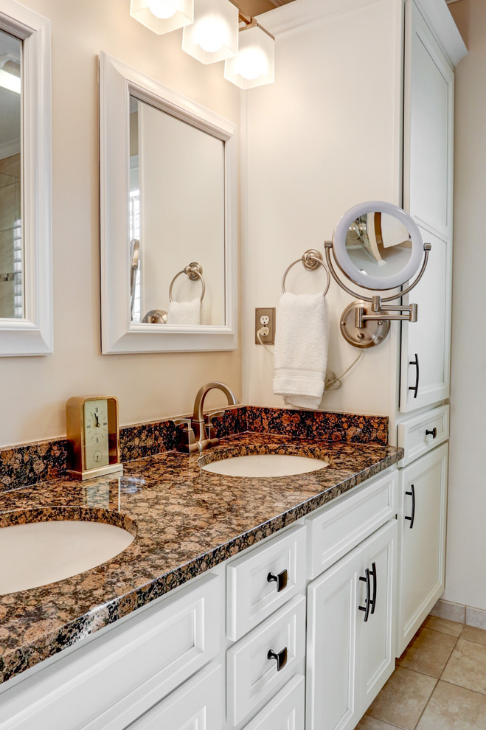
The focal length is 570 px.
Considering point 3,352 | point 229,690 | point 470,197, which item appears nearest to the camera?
point 229,690

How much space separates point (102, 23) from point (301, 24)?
0.78m

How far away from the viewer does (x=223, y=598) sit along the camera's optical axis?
940mm

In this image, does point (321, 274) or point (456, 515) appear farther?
point (456, 515)

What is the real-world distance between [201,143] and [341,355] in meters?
0.82

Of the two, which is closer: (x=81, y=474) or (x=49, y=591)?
(x=49, y=591)

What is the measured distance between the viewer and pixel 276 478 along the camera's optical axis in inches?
53.1

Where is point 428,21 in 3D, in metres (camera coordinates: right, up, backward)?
(0.60, 1.12, -1.88)

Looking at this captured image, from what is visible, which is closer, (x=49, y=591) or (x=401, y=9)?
(x=49, y=591)

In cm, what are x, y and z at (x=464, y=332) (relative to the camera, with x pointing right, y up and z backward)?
(87, 13, -227)

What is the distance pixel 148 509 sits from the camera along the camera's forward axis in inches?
42.3

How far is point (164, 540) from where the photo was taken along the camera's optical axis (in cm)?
92

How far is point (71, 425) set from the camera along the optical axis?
1.33 metres

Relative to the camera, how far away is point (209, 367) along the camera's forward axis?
1.87 m

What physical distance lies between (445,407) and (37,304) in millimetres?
1653

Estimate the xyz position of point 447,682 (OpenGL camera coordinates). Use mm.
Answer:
(678, -1060, -1917)

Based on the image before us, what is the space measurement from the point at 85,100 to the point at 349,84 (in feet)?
2.85

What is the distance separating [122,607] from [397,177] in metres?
1.49

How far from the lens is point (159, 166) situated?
1612 millimetres

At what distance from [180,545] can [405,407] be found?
109 centimetres

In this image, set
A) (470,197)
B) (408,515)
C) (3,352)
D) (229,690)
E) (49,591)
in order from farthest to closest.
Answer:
(470,197), (408,515), (3,352), (229,690), (49,591)

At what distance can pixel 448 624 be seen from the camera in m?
2.31

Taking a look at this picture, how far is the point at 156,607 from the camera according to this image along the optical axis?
2.61 ft
